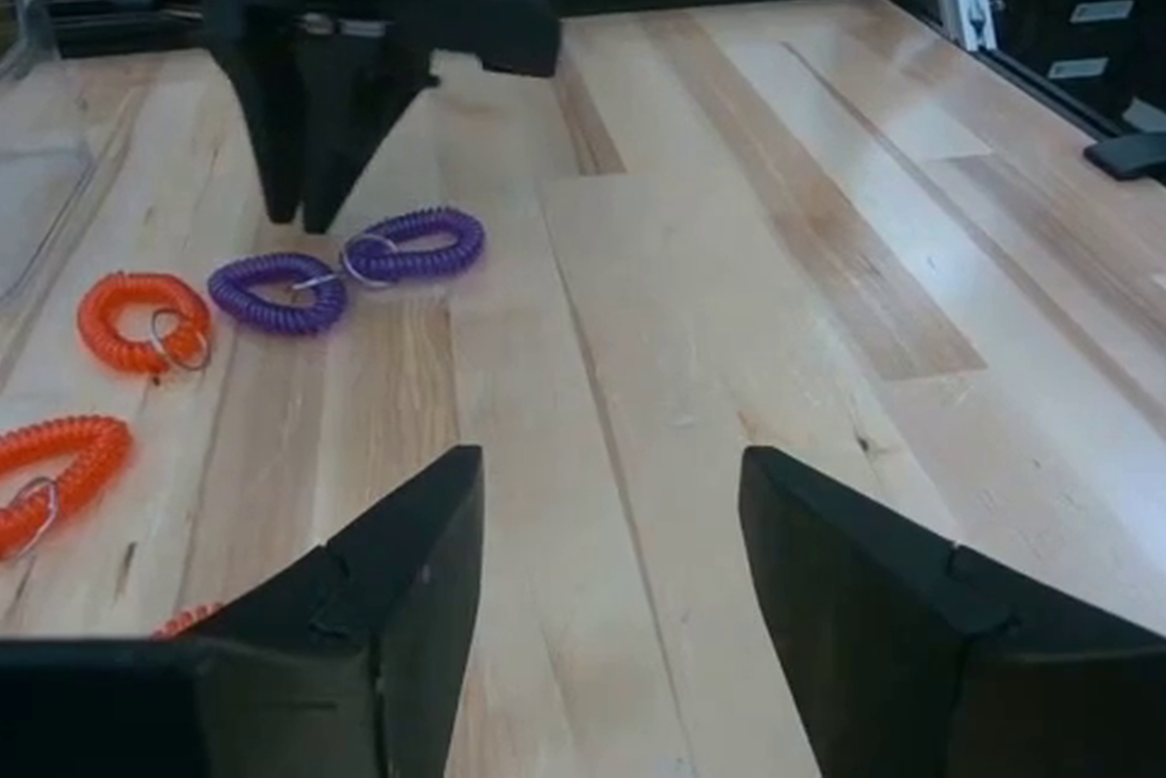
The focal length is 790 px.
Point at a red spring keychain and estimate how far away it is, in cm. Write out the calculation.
Location: (183, 350)
Opposite edges: (78, 324), (209, 324)
Size in pixels = 209 - 78 = 131 px
True size ≈ 4.7 cm
Depth = focal length · true size / size in pixels = 790 · 4.7 / 131 = 28.3 cm
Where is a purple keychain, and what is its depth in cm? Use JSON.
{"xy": [376, 260], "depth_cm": 31.0}
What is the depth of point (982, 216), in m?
0.332
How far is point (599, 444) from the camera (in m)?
0.242
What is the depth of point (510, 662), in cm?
19.0
